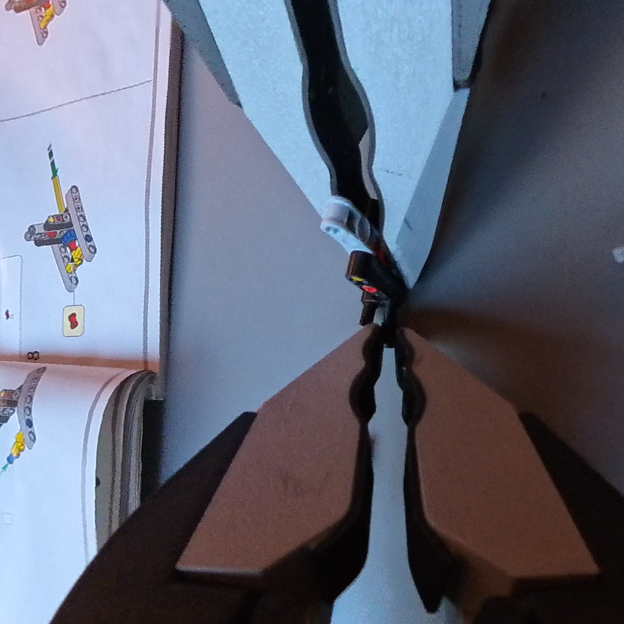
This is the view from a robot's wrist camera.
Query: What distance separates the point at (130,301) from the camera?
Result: 20.9 cm
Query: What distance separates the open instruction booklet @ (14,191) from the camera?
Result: 25.6 cm
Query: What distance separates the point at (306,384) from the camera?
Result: 10.5 cm
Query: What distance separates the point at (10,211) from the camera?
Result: 25.4 cm
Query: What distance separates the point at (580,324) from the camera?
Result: 12.4 cm
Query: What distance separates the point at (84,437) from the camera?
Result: 17.4 cm
